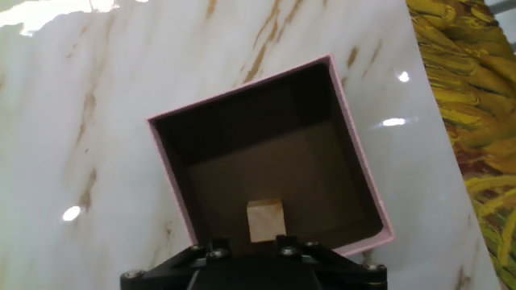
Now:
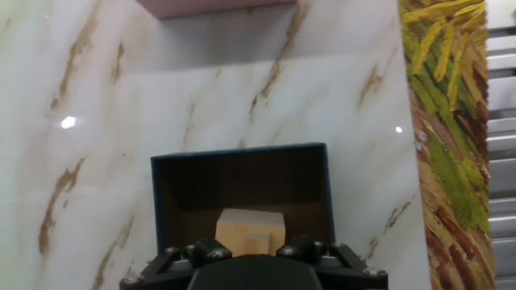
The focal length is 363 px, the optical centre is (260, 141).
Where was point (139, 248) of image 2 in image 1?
out of view
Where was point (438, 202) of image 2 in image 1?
out of view
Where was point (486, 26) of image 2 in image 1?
out of view
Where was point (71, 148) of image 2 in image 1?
out of view
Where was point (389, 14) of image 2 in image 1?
[463, 212]
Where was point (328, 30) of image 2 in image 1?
[404, 241]
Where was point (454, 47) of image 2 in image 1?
out of view
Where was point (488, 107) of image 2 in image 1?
out of view
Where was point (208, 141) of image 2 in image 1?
out of view
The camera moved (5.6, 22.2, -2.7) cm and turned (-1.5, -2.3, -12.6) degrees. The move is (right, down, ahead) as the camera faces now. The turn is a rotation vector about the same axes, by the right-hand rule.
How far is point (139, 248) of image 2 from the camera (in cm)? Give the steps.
Match in image 1: out of view, so can't triangulate
Estimated depth ≈ 37.4 cm
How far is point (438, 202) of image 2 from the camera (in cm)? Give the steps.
Match in image 1: out of view, so can't triangulate
Estimated depth ≈ 36.0 cm
